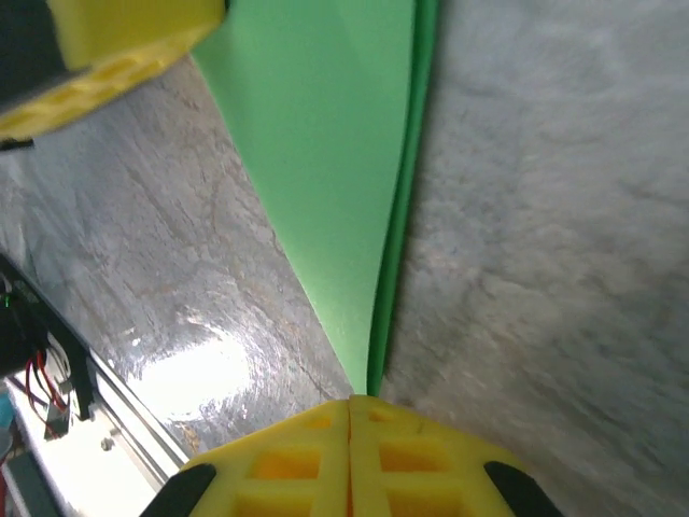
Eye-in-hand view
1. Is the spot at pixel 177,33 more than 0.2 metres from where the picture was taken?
no
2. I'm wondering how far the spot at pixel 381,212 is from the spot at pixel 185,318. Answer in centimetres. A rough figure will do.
roughly 11 centimetres
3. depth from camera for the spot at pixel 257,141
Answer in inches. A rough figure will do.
roughly 4 inches
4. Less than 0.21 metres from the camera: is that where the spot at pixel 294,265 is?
yes
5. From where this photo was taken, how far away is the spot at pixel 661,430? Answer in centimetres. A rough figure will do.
roughly 6 centimetres
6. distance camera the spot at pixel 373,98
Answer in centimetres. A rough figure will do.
roughly 8 centimetres
